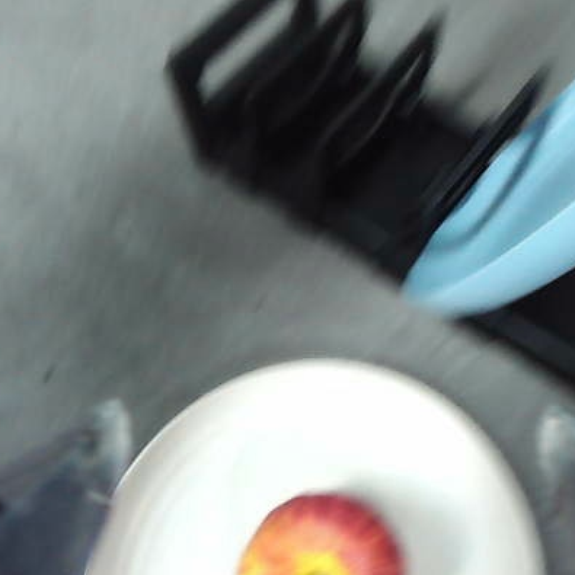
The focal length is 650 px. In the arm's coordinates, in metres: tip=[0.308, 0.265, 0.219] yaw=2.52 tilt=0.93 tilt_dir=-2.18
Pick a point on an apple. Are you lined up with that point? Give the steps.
Apple: pixel (319, 571)
Going straight down, the gripper lands at: (337, 557)
Gap right in the picture ≈ -0.007 m
Gap up in the picture ≈ -0.004 m
Picture right, in the arm's axes = (cos(yaw), sin(yaw)) = (cos(2.52), sin(2.52)) = (-0.813, 0.582)
Picture up, in the arm's axes = (-sin(yaw), cos(yaw)) = (-0.582, -0.813)
Move = gap right × picture right + gap up × picture up = -0.007 × (-0.813, 0.582) + (-0.004) × (-0.582, -0.813) = (0.008, -0.001) m
New position = tip + move = (0.308, 0.265) + (0.008, -0.001) = (0.316, 0.264) m
Length of the move = √(0.008² + (-0.001)²) = 0.008 m
Lined up (within 0.02 m)? 0.008 < 0.02, so yes
